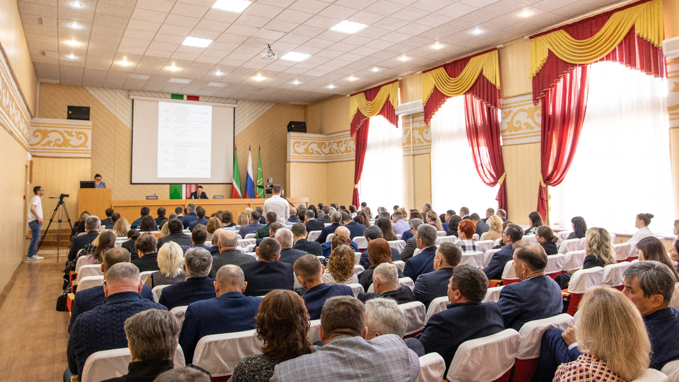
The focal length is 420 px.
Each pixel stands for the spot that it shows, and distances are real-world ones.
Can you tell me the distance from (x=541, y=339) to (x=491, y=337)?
29 centimetres

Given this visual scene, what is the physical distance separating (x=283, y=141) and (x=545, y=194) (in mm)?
9122

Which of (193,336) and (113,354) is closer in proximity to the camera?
(113,354)

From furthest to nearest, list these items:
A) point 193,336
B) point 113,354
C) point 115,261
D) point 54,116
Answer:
point 54,116, point 115,261, point 193,336, point 113,354

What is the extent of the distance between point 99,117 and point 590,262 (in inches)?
495

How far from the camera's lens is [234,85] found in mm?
12039

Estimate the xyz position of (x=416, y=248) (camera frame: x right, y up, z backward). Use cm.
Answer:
(83, -63, -460)

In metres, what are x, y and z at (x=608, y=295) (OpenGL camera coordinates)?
(0.96, -0.37, -1.52)

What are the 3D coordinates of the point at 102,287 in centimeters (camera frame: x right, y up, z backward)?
(-159, -65, -283)

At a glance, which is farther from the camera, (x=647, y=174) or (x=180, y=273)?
(x=647, y=174)

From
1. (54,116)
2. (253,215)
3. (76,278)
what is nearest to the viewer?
(76,278)

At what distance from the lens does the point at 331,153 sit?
1433cm

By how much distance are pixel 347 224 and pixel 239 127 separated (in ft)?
29.0

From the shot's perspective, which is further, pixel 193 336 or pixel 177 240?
pixel 177 240

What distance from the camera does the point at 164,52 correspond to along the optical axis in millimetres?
9086

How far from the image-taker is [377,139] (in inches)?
488

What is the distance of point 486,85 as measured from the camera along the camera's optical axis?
9.01 meters

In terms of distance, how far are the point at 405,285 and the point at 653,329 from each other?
1.45 metres

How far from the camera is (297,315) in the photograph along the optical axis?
5.27 feet

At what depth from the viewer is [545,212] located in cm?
805

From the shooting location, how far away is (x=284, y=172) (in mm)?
14922

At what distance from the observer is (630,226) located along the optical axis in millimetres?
7012

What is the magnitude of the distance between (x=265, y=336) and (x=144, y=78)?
11210mm
